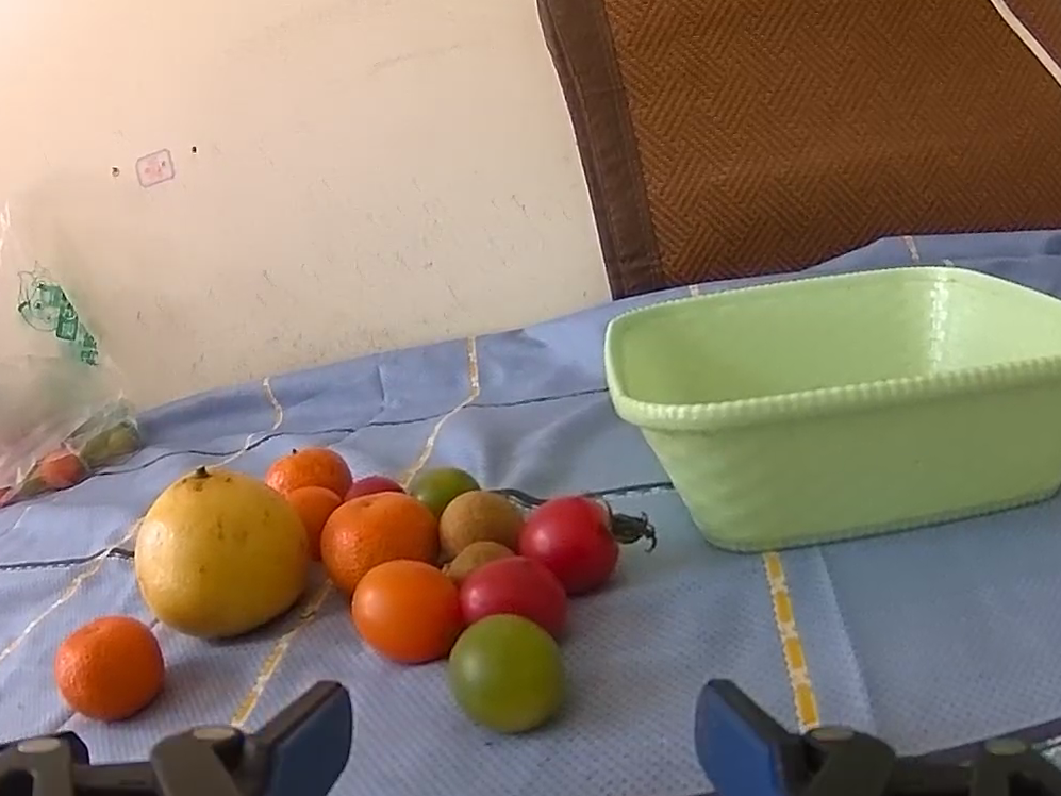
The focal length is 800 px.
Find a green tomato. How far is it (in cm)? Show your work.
Location: (508, 672)
Endpoints: (494, 615), (518, 734)
Apparent size = √((518 - 494)² + (734 - 615)²) = 121 px
Real size ≈ 3.0 cm
Depth = focal length × real size / apparent size = 800 × 3.0 / 121 = 19.8 cm
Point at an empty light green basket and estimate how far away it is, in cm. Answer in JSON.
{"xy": [863, 442], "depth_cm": 20.6}
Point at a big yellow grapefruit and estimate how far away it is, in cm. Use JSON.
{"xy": [222, 552], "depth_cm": 24.8}
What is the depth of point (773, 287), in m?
0.350
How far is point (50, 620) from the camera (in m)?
0.314
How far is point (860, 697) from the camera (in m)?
0.172
